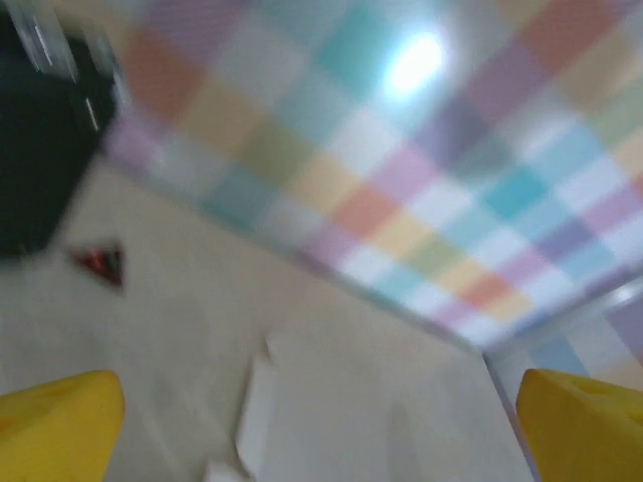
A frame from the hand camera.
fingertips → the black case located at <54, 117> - 9in.
